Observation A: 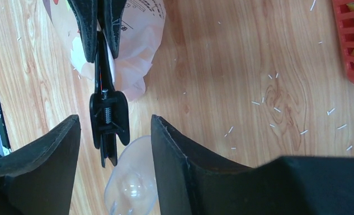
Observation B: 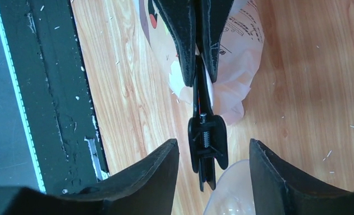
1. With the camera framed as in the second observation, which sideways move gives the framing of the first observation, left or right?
right
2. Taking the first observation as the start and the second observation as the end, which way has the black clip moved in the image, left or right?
right
